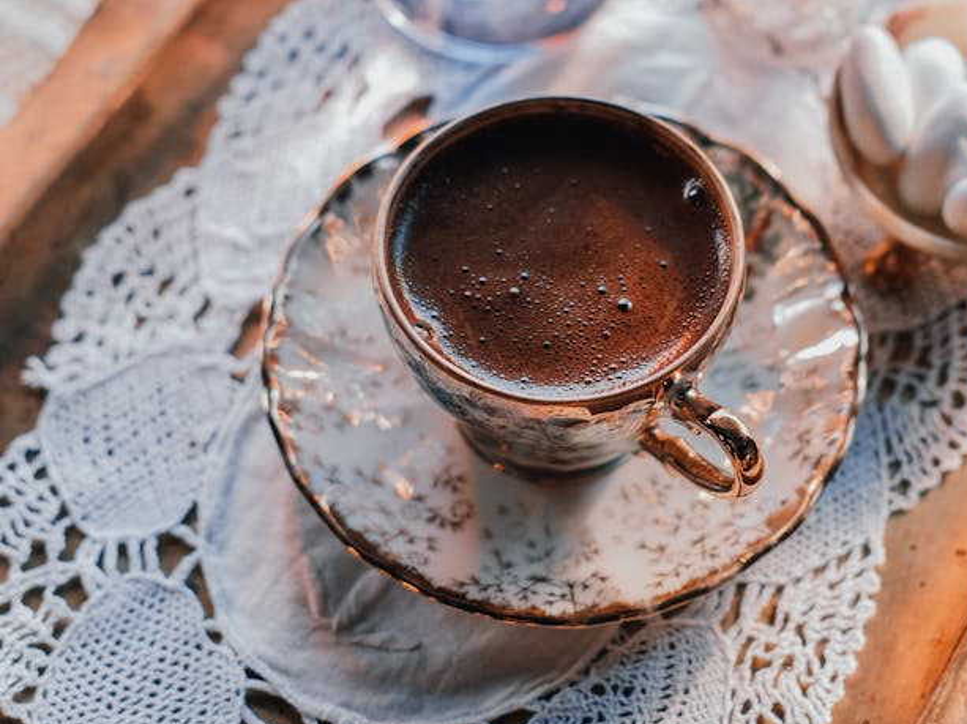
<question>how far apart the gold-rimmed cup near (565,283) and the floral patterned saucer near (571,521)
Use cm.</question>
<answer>4.6</answer>
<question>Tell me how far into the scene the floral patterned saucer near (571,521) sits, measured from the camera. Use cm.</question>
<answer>50.5</answer>
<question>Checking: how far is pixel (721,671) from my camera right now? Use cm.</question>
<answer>49.7</answer>
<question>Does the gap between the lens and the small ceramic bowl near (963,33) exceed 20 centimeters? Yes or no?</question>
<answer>Yes</answer>
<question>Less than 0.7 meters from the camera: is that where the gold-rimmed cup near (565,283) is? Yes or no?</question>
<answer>Yes</answer>
